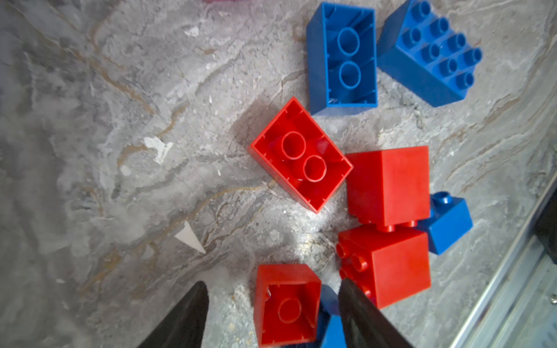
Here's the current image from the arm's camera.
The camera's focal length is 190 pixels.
Q1. Give me the range from the camera to the counter seen at 120,120. I need it in millimeters. Answer in JSON.
A1. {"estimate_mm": 98}

Q2. Which is the more distant of pixel 294,33 and pixel 453,302? Answer in JSON.
A2. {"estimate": "pixel 453,302"}

Q3. What's the camera depth reading for pixel 202,88 in millimeters? Answer in JSON.
A3. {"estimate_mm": 106}

Q4. How far from the camera would you say the small red brick seen at 286,304 is in millimeters? Answer in JSON.
A4. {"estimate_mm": 105}

Q5. Between pixel 52,101 and pixel 202,88, how far is it in millimeters? Answer in JSON.
A5. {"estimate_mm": 67}

Q6. the camera and pixel 222,13 less than 78 millimeters apart? Answer in JSON.
A6. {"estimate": false}

Q7. How far is it from the counter seen at 120,120 over to the small red brick seen at 286,304 in millimeters? Answer in JSON.
A7. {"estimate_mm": 124}

